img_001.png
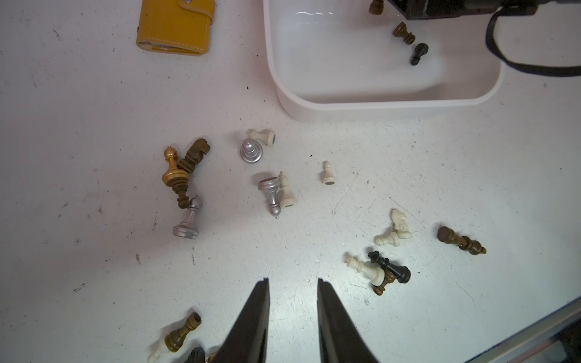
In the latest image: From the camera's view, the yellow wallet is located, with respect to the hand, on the left.
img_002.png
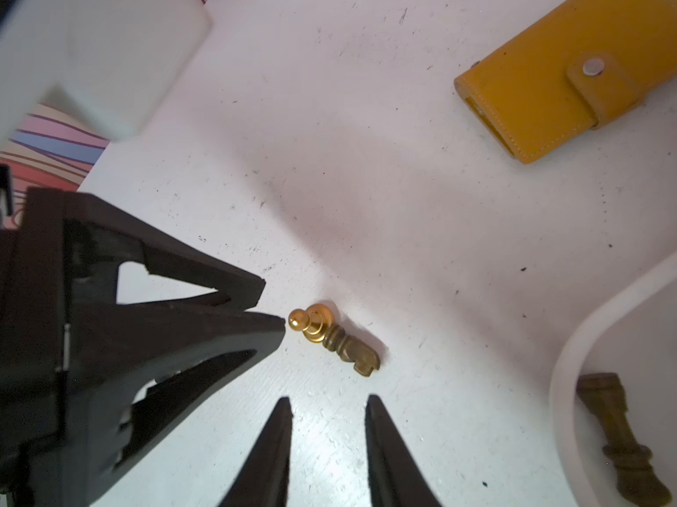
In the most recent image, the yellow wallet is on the right.
